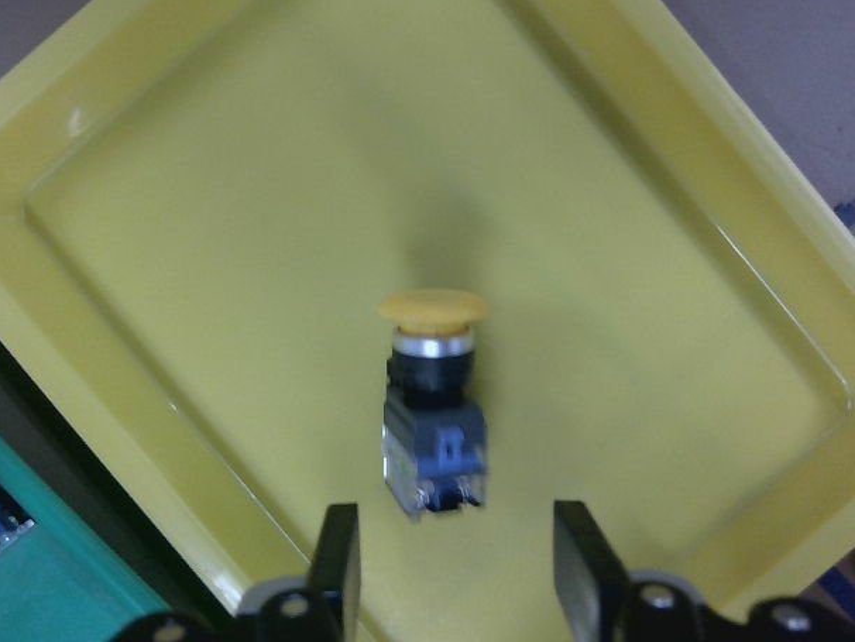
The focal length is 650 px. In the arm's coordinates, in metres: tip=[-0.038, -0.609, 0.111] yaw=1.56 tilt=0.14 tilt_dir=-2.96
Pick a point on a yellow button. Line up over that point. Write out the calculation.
Yellow button: at (432, 404)
Going straight down, the gripper lands at: (447, 483)
Error right in the picture ~ -0.005 m
Error up in the picture ~ 0.027 m
Picture right, in the arm's axes = (cos(yaw), sin(yaw)) = (cos(1.56), sin(1.56)) = (0.011, 1.000)
Picture up, in the arm's axes = (-sin(yaw), cos(yaw)) = (-1.000, 0.011)
Move = error right * picture right + error up * picture up = -0.005 * (0.011, 1.000) + 0.027 * (-1.000, 0.011) = (-0.027, -0.005) m
New position = tip + move = (-0.038, -0.609) + (-0.027, -0.005) = (-0.065, -0.614) m
Length of the move = sqrt((-0.027)**2 + (-0.005)**2) = 0.027 m
Lined up already (within 0.02 m)? 0.027 >= 0.02, so no
